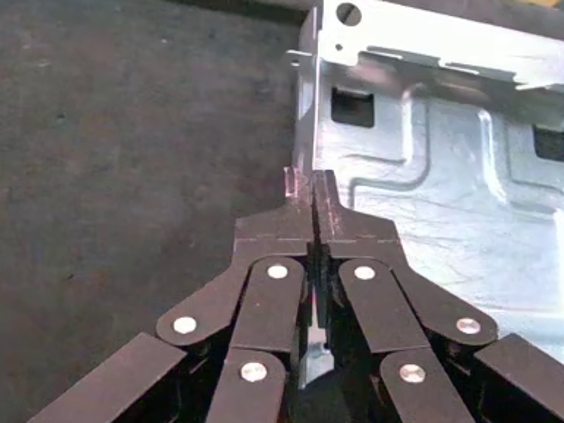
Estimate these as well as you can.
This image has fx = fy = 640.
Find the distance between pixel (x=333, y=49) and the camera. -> 6.8 inches
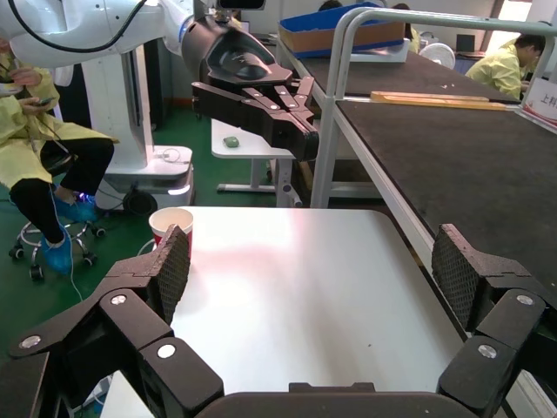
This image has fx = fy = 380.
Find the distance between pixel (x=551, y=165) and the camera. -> 30.8 inches
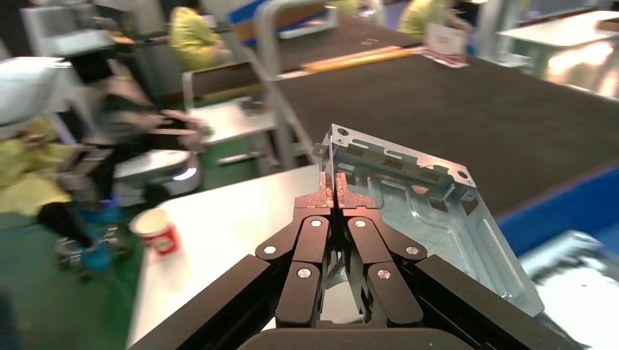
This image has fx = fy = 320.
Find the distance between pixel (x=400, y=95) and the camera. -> 35.4 inches
